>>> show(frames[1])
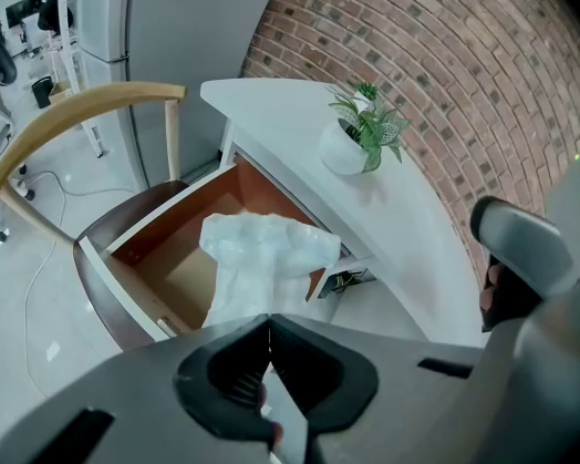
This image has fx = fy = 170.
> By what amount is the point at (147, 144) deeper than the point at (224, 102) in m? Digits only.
0.315
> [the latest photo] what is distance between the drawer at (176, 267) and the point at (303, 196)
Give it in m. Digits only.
0.279
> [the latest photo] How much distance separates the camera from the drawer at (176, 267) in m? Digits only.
0.284
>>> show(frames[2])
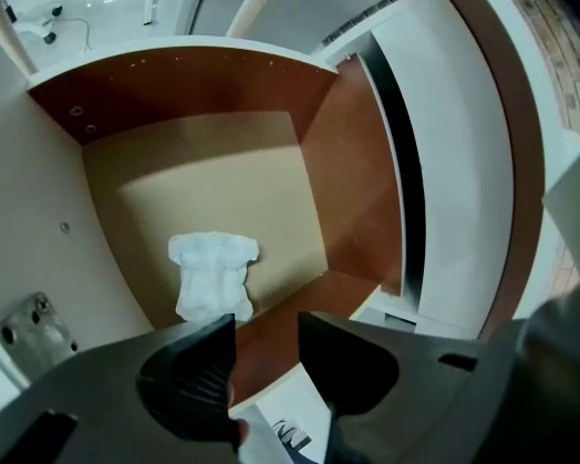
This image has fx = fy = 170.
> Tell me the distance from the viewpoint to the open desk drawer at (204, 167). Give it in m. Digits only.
0.169
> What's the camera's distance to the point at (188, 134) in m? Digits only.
0.154
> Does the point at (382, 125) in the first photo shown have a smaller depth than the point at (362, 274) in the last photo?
Yep.
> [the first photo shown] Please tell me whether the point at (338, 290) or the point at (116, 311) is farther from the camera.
point at (338, 290)
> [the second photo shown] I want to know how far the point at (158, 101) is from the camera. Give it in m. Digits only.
0.103
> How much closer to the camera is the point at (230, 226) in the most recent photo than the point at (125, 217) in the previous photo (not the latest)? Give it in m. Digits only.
0.101
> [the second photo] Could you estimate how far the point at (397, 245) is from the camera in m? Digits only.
0.184
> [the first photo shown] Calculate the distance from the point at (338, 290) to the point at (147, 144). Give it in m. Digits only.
1.333
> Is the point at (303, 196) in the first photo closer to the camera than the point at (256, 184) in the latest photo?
Nope.
